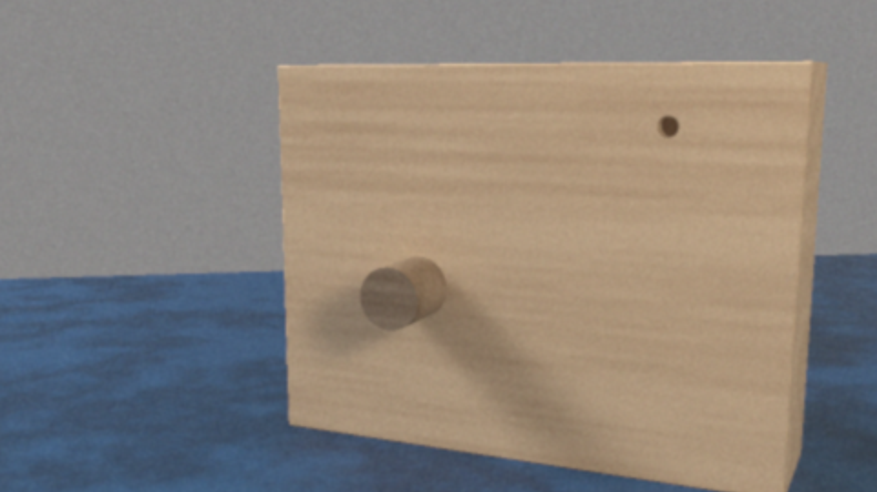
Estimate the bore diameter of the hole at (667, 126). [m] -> 0.006 m
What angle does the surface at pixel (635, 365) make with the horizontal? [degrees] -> 90°
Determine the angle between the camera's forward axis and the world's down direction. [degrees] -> 81°
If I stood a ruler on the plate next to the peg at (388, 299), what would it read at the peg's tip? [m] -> 0.021 m
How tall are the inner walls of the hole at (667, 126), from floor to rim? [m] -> 0.005 m
